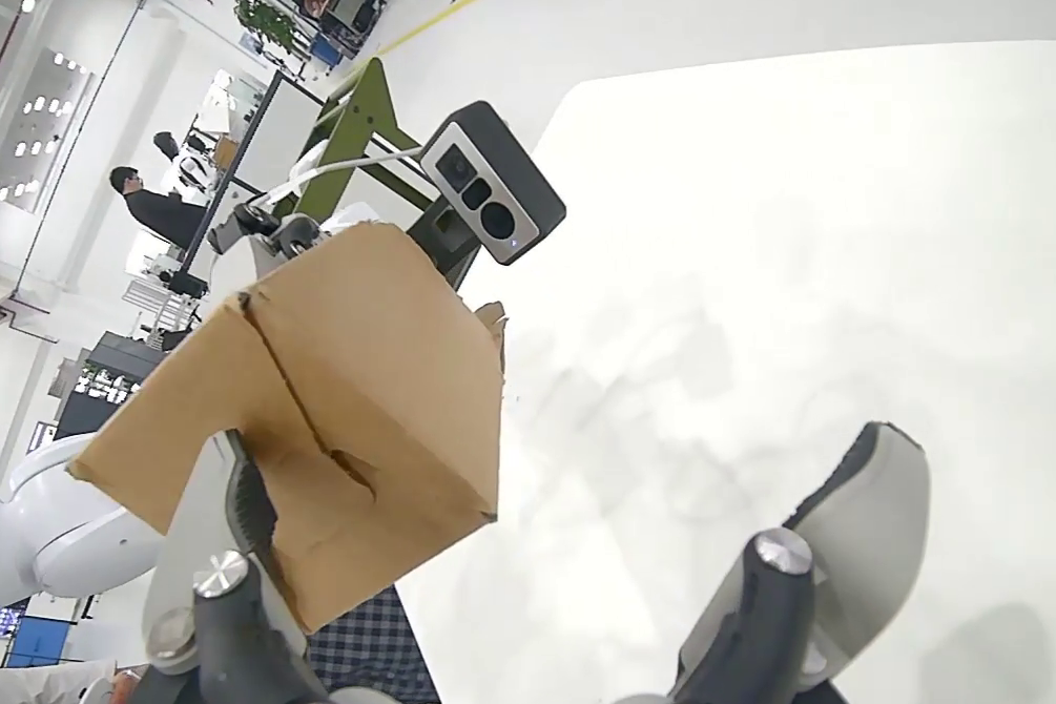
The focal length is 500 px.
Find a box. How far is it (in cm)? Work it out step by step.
Pixel: (353, 372)
Edges: (207, 318), (452, 543)
Span in pixels = √((452 - 207)² + (543 - 318)²) = 333 px
Physical span ≈ 8.2 cm
Distance from the camera = focal length · physical span / span in pixels = 500 · 8.2 / 333 = 12.3 cm
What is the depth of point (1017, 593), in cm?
18.8
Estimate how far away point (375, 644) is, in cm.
71.3
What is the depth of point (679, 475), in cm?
32.9
